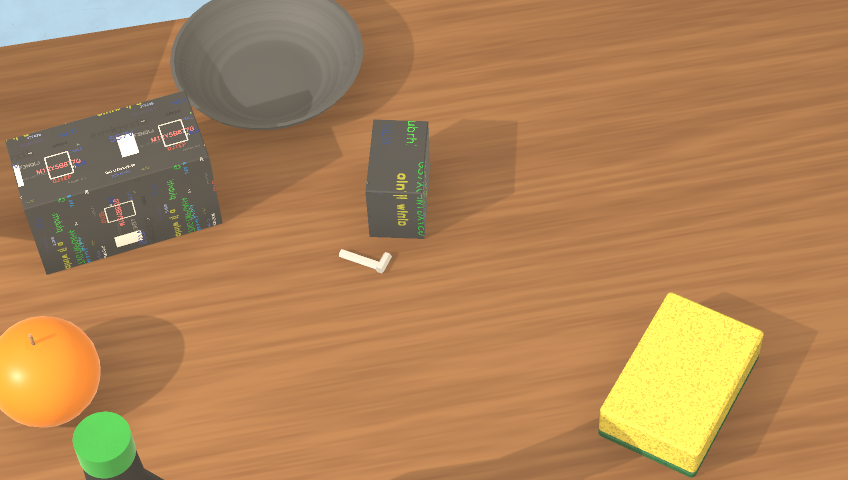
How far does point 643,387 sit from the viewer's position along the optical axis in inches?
45.78

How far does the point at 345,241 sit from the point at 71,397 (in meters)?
0.233

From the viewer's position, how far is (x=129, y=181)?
1.220 metres

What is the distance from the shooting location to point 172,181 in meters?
1.235

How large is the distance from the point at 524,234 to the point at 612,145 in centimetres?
10.5

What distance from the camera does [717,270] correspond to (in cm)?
125.4

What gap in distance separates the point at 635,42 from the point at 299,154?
27.6cm

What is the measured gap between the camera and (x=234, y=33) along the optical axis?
1.386 metres

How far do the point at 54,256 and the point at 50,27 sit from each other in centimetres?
141.3

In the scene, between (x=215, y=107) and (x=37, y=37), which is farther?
(x=37, y=37)

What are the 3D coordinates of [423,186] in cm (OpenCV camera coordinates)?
(0.0, -3.7, 124.5)

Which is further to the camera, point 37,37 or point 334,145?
point 37,37

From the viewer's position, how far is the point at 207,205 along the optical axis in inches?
49.94

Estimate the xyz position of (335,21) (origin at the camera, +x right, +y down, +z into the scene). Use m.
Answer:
(-0.068, -0.167, 1.372)

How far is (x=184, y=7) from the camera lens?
2617 mm

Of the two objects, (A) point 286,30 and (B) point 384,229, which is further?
(A) point 286,30

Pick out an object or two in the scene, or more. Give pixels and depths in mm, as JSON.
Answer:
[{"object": "bowl", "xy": [266, 60], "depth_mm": 1377}]

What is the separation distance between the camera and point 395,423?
1.189 meters
